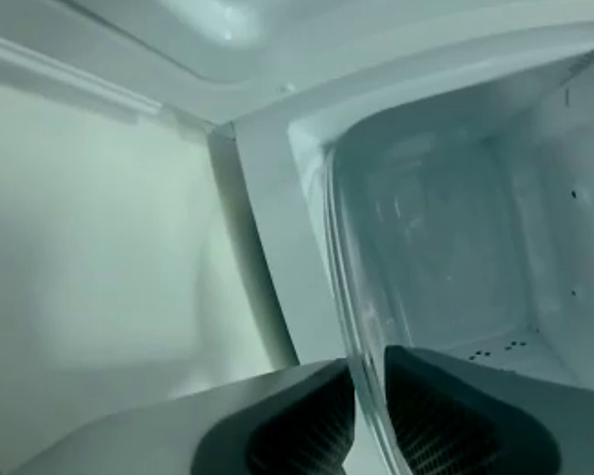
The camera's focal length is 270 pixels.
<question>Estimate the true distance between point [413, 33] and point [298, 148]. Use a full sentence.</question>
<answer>Point [413, 33] and point [298, 148] are 70 mm apart.</answer>
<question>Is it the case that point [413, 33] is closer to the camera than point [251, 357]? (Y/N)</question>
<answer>Y</answer>
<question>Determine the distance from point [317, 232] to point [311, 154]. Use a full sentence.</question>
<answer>Taking depth into account, point [317, 232] and point [311, 154] are 40 mm apart.</answer>
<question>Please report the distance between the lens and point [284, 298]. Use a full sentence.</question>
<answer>The depth of point [284, 298] is 135 mm.</answer>
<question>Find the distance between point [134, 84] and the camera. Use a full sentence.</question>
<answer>Point [134, 84] is at a depth of 77 mm.</answer>
